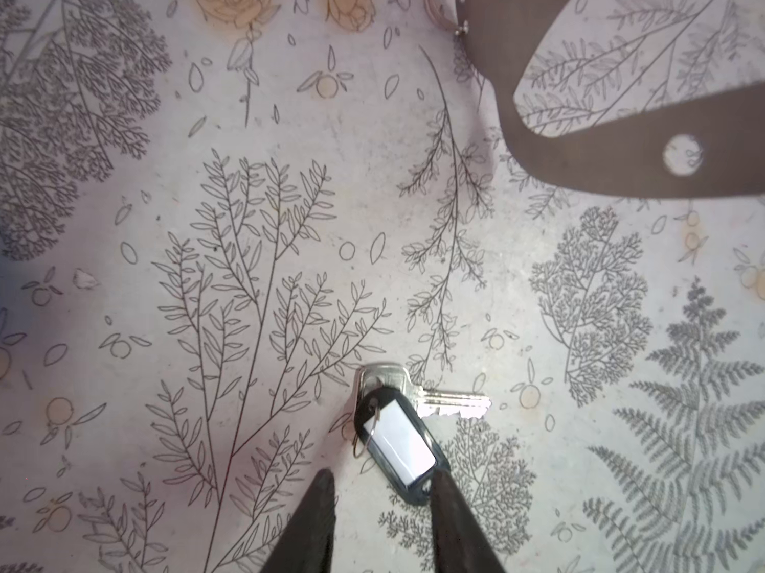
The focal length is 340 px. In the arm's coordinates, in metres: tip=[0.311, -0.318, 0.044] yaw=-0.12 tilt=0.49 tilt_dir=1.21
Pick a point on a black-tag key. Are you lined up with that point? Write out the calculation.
Black-tag key: at (400, 443)
Going straight down, the gripper lands at: (371, 441)
Offset right in the image ≈ 0.011 m
Offset up in the image ≈ -0.001 m
Image right, in the arm's axes = (cos(yaw), sin(yaw)) = (cos(-0.12), sin(-0.12)) = (0.993, -0.120)
Image up, in the arm's axes = (-sin(yaw), cos(yaw)) = (0.120, 0.993)
Move = offset right × image right + offset up × image up = 0.011 × (0.993, -0.120) + (-0.001) × (0.120, 0.993) = (0.011, -0.002) m
New position = tip + move = (0.311, -0.318) + (0.011, -0.002) = (0.322, -0.320) m
Length of the move = √(0.011² + (-0.002)²) = 0.011 m
Lined up (within 0.02 m)? 0.011 < 0.02, so yes
